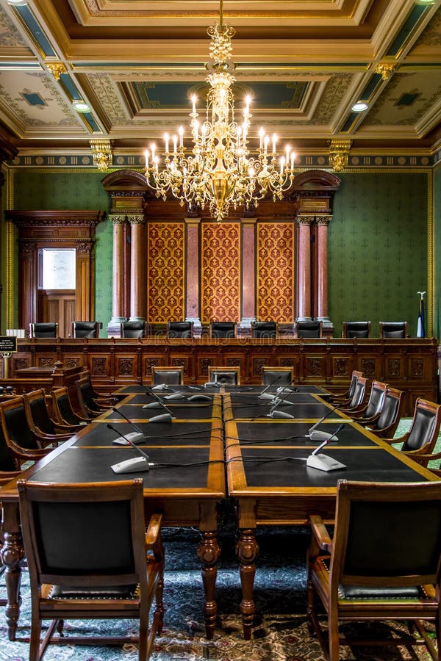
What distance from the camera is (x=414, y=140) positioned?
958cm

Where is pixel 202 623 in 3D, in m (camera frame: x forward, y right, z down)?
(2.20, -0.08, 1.30)

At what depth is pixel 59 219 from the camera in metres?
9.81

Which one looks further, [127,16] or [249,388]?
[127,16]

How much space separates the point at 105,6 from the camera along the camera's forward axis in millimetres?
6027

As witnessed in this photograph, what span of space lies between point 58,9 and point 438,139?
22.8 ft

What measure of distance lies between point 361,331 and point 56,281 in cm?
741

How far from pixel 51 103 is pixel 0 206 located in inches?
94.1

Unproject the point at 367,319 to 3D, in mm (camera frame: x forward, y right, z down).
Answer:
(9961, 2944, -214)

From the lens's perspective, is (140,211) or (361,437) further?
(140,211)

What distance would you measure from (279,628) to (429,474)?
0.94 meters

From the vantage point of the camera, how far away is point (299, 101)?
8.27 m

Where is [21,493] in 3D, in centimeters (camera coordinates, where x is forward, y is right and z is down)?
(157, -63, 52)

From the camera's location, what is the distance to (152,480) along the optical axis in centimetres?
203

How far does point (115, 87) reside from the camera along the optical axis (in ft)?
24.9

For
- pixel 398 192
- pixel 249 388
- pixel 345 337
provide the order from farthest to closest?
pixel 398 192, pixel 345 337, pixel 249 388

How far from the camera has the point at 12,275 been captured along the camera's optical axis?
9.95 m

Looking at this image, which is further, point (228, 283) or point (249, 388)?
point (228, 283)

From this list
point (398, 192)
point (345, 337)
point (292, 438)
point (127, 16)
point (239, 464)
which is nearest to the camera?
point (239, 464)

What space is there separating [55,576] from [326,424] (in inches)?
79.7

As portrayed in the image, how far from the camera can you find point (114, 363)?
23.8 feet

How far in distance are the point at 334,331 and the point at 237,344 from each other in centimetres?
351

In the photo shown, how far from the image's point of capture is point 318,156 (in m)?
9.86
